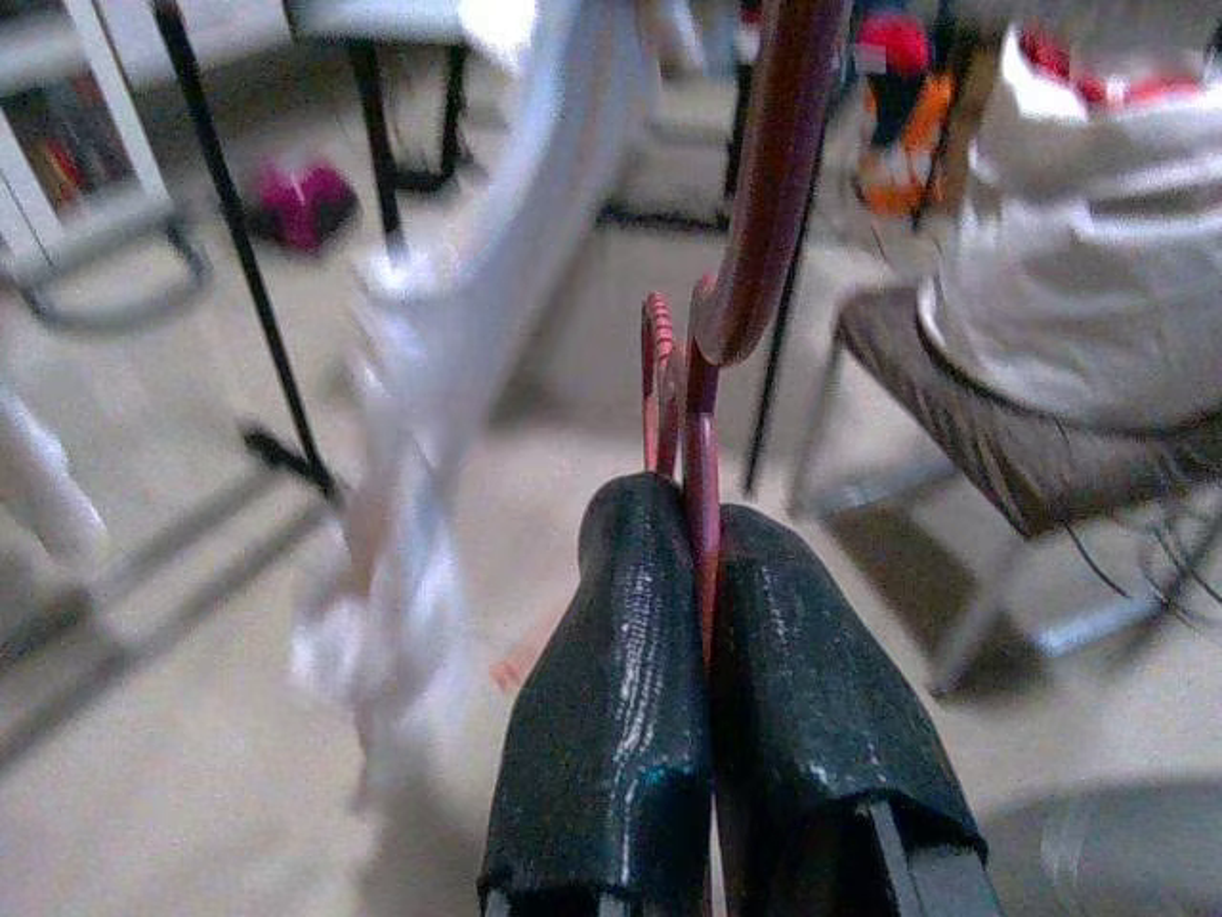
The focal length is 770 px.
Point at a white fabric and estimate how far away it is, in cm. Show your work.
Position in the image: (1072, 297)
Endpoints: (1054, 412), (1136, 106)
Apparent span = √((1136 - 1054)² + (412 - 106)²) = 317 px
Real span ≈ 29.8 cm
Distance = focal length × real span / apparent span = 770 × 29.8 / 317 = 72.4 cm
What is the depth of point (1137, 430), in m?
0.806
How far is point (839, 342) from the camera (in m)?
1.123
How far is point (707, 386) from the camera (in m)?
0.094
